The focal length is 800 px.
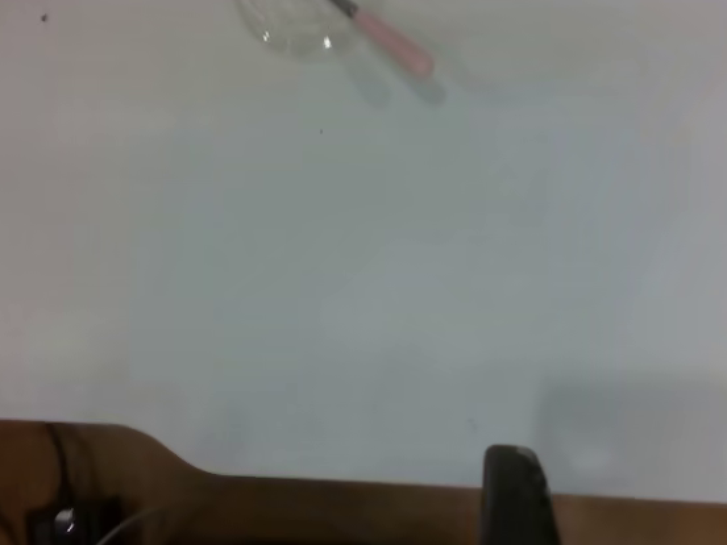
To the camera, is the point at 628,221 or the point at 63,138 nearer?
the point at 628,221

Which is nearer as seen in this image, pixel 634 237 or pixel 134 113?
pixel 634 237

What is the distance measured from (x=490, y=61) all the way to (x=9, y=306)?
309 millimetres

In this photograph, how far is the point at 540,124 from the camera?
44.0 centimetres

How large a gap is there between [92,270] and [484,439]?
0.24 m

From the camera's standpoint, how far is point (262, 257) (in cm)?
45.5

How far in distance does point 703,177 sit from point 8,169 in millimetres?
394

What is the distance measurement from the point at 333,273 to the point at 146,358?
0.12m

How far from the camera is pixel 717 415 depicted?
412 millimetres

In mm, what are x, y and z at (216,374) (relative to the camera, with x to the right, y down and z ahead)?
(-83, 58, 451)

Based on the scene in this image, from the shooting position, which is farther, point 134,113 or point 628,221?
point 134,113

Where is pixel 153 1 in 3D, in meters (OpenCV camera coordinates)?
(-0.123, -0.159, 0.479)

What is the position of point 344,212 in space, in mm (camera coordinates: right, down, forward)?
(-11, -34, 451)

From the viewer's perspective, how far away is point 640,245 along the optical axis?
426 millimetres

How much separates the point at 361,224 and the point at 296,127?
2.68 inches

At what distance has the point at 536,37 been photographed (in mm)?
444

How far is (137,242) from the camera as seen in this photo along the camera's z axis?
466 millimetres

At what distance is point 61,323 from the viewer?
468 millimetres

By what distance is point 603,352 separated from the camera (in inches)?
16.65

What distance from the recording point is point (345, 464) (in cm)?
43.5

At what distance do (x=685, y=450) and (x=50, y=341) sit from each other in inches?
13.94
